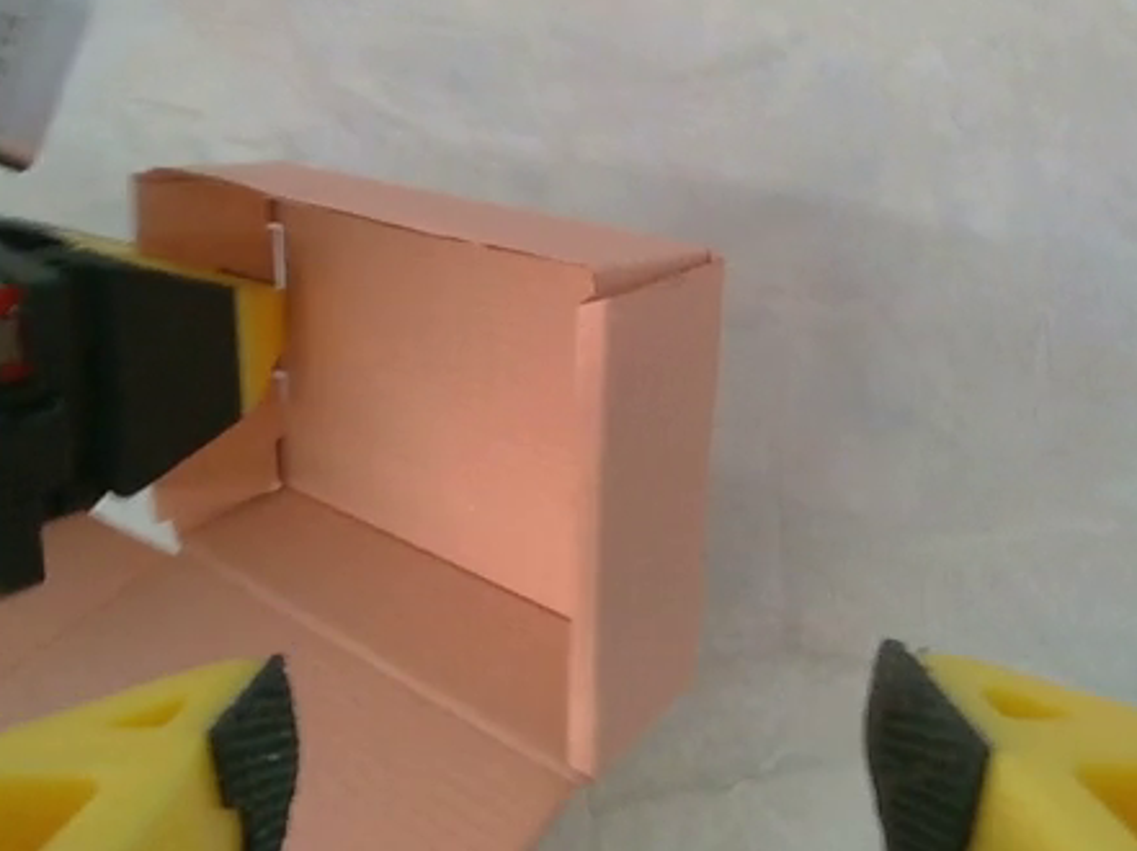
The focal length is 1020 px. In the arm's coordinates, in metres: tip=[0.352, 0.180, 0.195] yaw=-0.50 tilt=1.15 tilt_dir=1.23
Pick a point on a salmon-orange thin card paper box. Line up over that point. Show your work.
Salmon-orange thin card paper box: pixel (457, 511)
Going straight down, the gripper lands: below the picture
Offset right in the picture ≈ -0.078 m
Offset up in the picture ≈ 0.097 m
Picture right, in the arm's axes = (cos(yaw), sin(yaw)) = (cos(-0.50), sin(-0.50)) = (0.878, -0.479)
Picture up, in the arm's axes = (-sin(yaw), cos(yaw)) = (0.479, 0.878)
Move = offset right * picture right + offset up * picture up = -0.078 * (0.878, -0.479) + 0.097 * (0.479, 0.878) = (-0.022, 0.123) m
New position = tip + move = (0.352, 0.180) + (-0.022, 0.123) = (0.330, 0.303) m
Length of the move = sqrt((-0.022)^2 + 0.123^2) = 0.125 m
Lined up before moving (within 0.02 m)? 0.125 >= 0.02, so no
